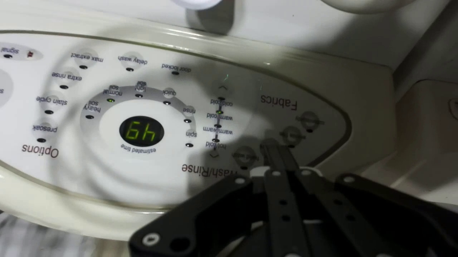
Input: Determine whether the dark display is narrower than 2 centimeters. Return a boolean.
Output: False
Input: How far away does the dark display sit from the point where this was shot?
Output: 20.7 centimeters.
